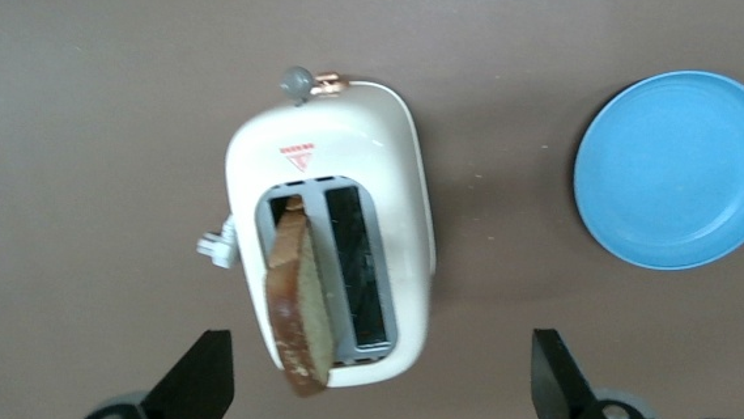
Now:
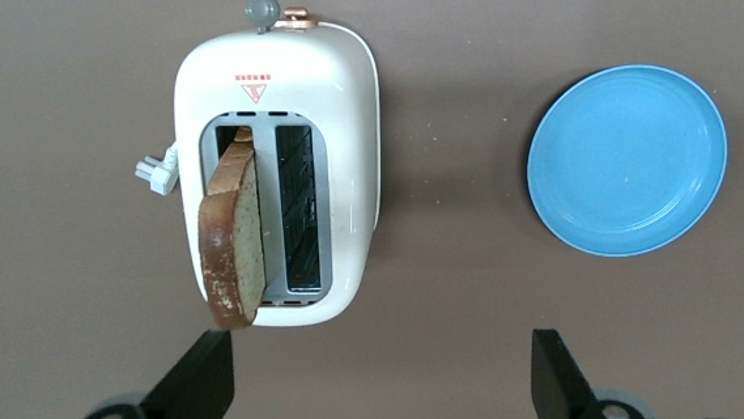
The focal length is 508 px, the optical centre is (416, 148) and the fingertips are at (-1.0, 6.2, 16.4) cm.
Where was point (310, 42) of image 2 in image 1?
[345, 106]
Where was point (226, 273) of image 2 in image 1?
[297, 341]
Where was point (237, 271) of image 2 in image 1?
[307, 338]
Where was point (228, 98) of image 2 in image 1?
[276, 171]
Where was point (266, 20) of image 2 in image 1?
[301, 92]
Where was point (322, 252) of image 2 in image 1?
[384, 305]
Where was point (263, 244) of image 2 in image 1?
[327, 306]
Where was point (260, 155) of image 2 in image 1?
[313, 220]
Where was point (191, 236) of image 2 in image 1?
[258, 306]
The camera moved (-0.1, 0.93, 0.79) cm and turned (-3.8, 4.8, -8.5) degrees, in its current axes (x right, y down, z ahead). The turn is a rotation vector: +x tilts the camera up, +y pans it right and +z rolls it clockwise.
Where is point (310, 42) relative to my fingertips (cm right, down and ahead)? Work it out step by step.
Same point in image 1: (345, 106)
Lens distortion: small
Corrected for the turn = (345, 106) rotated by (3.8, -4.8, 8.5) degrees = (310, 58)
Shift in y = 58 − 42 = 16 px
Pixels from centre = 58 − 148 = -90 px
Depth = (focal length × move down − pixels from centre × move ahead) ÷ shift = (508 × 0.93 − (-90) × 0.79) ÷ 16 = (472.44 − (-71.1)) ÷ 16 = 543.54 ÷ 16 = 34.0 cm
Right of the camera = (x − centre x) × depth ÷ focal length = (310 − 416) × 34.0 ÷ 508 = -7.1 cm
Down from the camera = (y − centre y) × depth ÷ focal length = (42 − 148) × 34.0 ÷ 508 = -7.1 cm
From the fingertips = (right, down, depth) − fingertips = (-7.1, -7.1, 34.0) − (-1.0, 6.2, 16.4) = (-6.1, -13.3, 17.6) cm
Between the fingers? no
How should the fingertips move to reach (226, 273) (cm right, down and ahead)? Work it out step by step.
Same point in image 1: (297, 341)
Lens distortion: small
Corrected for the turn = (297, 341) rotated by (3.8, -4.8, 8.5) degrees = (229, 285)
Shift in y = 285 − 273 = 12 px
Pixels from centre = 285 − 148 = 137 px
Depth = (focal length × move down − pixels from centre × move ahead) ÷ shift = (508 × 0.93 − 137 × 0.79) ÷ 12 = (472.44 − 108.23) ÷ 12 = 364.21 ÷ 12 = 30.4 cm
Right of the camera = (x − centre x) × depth ÷ focal length = (226 − 416) × 30.4 ÷ 508 = -11.4 cm
Down from the camera = (y − centre y) × depth ÷ focal length = (273 − 148) × 30.4 ÷ 508 = 7.5 cm
From the fingertips = (right, down, depth) − fingertips = (-11.4, 7.5, 30.4) − (-1.0, 6.2, 16.4) = (-10.4, 1.3, 14.0) cm
Between the fingers? no
